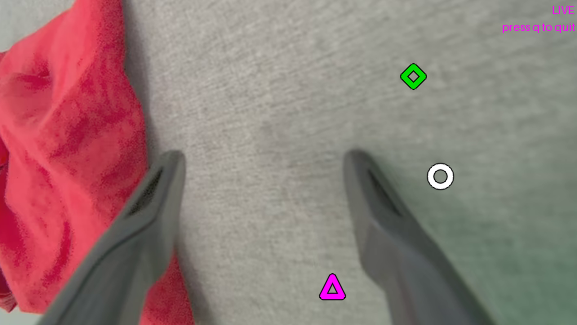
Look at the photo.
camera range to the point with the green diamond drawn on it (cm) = 8.6
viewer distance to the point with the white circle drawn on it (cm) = 8.8
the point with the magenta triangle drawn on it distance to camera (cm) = 11.5
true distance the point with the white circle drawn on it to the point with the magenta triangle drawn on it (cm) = 4.6
